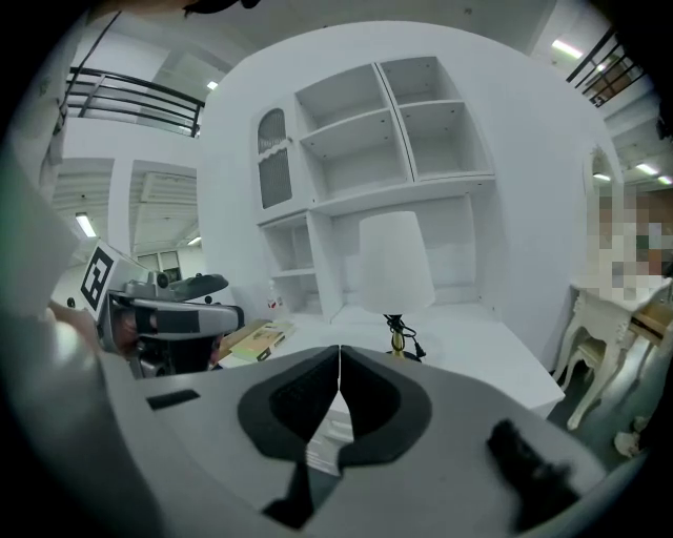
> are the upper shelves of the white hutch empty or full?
they look empty
> Find which of the spot at column 426, row 284 and the spot at column 337, row 326 lies farther from the camera.
The spot at column 337, row 326 is farther.
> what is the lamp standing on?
it's standing on a white desk with a shelf unit at the back.
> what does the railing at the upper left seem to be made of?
it looks like it's made of dark metal.
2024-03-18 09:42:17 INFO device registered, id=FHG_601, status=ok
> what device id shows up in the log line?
FHG_601
